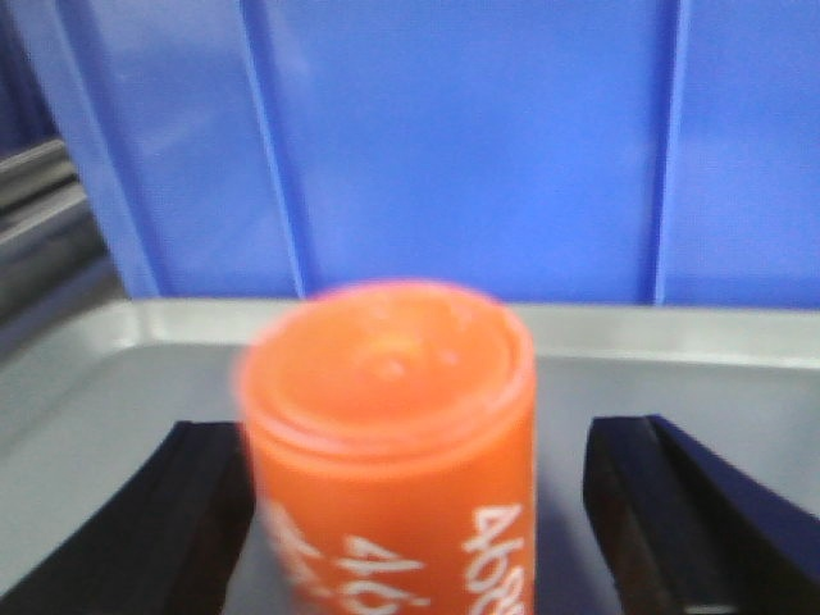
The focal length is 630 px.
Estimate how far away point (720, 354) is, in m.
0.217
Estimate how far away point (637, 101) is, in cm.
20.3
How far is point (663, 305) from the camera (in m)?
0.229
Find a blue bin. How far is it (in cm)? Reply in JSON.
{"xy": [449, 130], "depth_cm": 21.9}
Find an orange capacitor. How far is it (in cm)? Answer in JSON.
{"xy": [392, 436], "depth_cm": 8.2}
